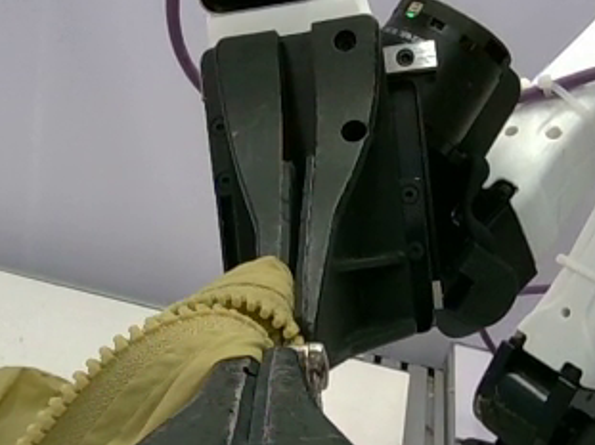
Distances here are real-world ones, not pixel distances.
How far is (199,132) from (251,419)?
724 millimetres

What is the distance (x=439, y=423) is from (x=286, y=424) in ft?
2.079

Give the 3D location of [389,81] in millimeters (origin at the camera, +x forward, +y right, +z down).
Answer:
(252, 30, -46)

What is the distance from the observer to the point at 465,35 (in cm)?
31.3

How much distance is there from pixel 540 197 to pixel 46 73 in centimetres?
60.9

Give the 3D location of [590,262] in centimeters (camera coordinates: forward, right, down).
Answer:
(48.5, 18.9, 2.6)

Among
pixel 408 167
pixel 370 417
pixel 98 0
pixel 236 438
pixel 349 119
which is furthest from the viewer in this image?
pixel 98 0

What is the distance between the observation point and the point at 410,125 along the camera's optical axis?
0.250 meters

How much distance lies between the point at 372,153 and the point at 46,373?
47.7 centimetres

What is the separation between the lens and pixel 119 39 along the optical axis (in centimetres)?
79.7

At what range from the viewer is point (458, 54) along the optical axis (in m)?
0.313

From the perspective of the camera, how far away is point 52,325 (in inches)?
28.64

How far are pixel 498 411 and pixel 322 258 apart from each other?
36.4 centimetres

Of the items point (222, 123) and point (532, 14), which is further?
point (532, 14)

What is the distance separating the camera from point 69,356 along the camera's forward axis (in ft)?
2.227

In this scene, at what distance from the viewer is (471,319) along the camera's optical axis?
36.3 centimetres

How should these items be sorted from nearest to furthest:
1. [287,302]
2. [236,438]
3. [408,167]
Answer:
[236,438] → [287,302] → [408,167]

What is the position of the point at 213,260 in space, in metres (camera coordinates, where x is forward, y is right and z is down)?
(0.848, -0.095, 0.044)

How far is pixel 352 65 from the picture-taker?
232 millimetres

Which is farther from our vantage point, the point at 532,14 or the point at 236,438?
the point at 532,14

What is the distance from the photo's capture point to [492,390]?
517mm

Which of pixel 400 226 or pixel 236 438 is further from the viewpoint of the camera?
pixel 400 226

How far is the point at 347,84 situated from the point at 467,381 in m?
0.596
